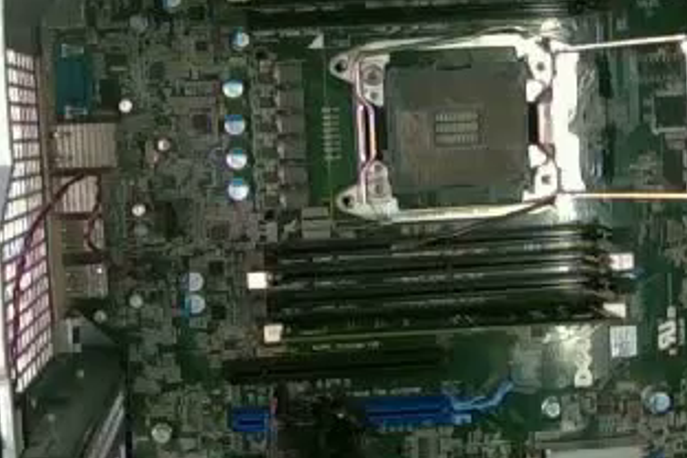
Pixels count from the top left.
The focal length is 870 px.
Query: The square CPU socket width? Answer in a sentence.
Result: It measures about 5.9 cm.
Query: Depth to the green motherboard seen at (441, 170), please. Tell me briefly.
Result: About 36.0 cm from the camera.
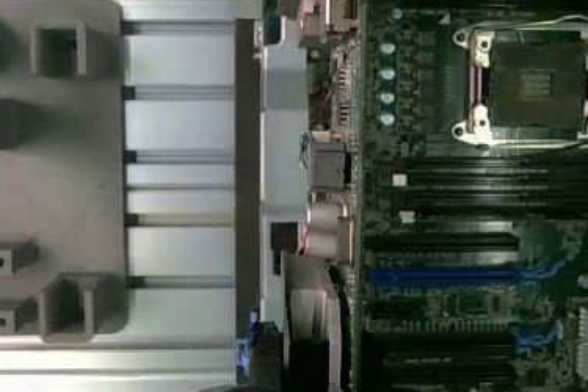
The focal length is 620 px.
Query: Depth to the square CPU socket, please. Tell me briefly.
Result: About 36.9 cm from the camera.
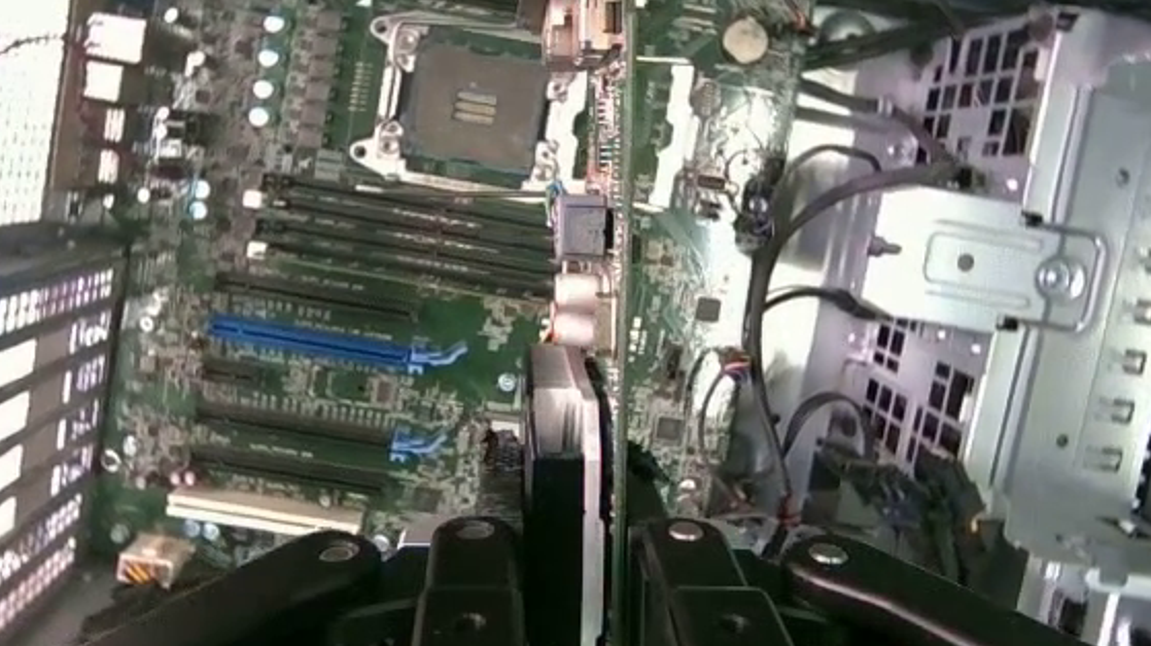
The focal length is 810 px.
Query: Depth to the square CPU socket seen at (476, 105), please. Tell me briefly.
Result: About 36.2 cm from the camera.
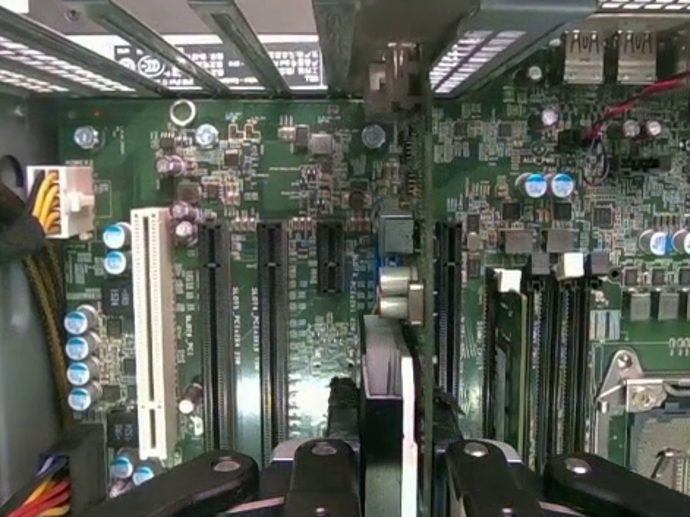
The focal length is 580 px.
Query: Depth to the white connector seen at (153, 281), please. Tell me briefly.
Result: About 19.3 cm from the camera.
